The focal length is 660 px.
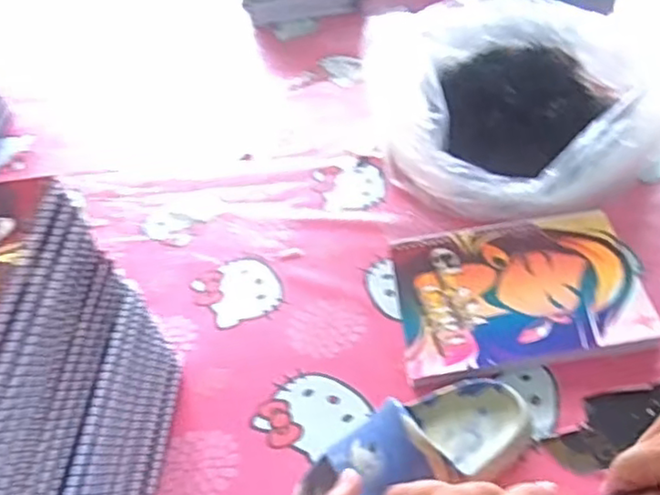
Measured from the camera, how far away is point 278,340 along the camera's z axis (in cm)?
56.2

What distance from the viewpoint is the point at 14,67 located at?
1175 millimetres

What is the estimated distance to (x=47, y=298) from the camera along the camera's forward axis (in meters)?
0.382

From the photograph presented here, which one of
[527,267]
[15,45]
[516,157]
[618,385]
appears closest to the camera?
[618,385]

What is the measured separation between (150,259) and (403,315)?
264 mm

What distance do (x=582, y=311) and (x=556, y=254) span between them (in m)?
0.067

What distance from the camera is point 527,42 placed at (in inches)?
27.15

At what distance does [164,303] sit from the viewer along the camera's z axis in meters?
0.616

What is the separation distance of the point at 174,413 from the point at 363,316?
168 millimetres

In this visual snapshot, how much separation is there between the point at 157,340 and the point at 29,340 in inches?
6.36

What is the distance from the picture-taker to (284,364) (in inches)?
21.43

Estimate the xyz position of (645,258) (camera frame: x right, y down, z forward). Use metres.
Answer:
(0.284, 0.010, 0.557)

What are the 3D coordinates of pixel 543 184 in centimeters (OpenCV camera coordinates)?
(19.5, -5.7, 57.5)

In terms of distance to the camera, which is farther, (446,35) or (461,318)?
(446,35)

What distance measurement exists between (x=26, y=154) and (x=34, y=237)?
51.3cm

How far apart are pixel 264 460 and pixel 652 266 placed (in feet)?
1.193

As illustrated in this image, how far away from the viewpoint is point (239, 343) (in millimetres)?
567

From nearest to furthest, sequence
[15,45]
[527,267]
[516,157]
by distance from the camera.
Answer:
[527,267] → [516,157] → [15,45]

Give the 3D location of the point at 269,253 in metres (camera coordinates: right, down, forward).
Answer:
(-0.054, 0.006, 0.641)

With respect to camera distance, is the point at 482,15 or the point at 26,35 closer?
the point at 482,15

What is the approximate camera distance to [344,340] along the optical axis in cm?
55.1

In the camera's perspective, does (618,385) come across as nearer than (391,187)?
Yes

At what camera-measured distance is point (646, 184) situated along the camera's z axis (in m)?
0.624
